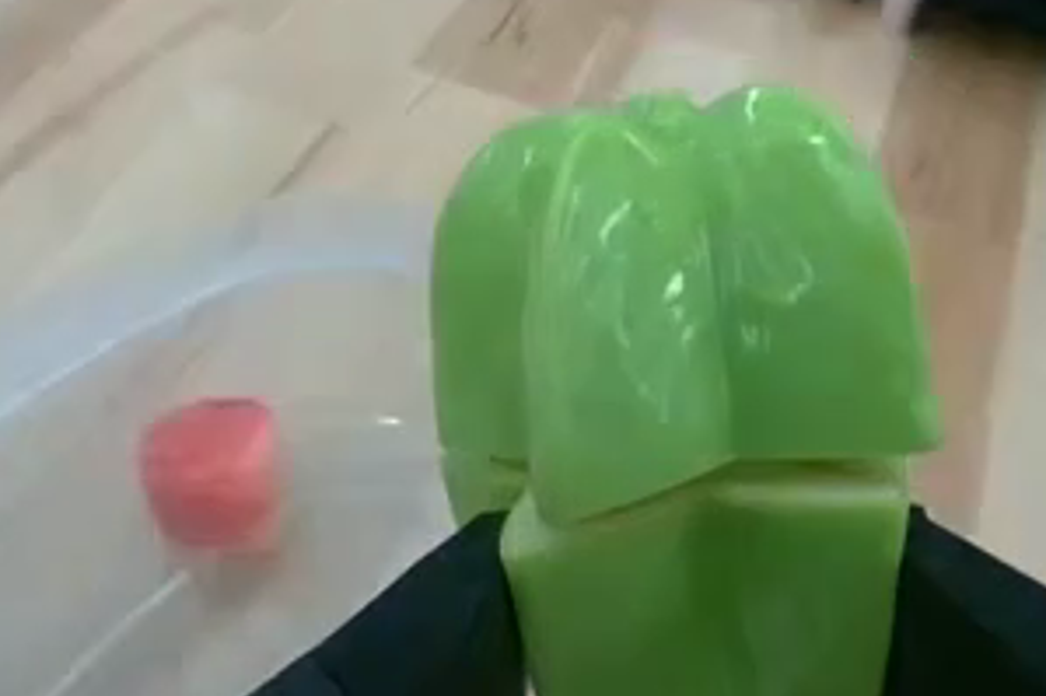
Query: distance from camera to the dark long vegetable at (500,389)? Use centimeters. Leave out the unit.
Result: can't see any dark long vegetable
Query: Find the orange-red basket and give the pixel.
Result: no orange-red basket in view
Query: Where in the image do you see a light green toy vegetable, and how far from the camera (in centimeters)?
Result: (676,424), 9.1 cm
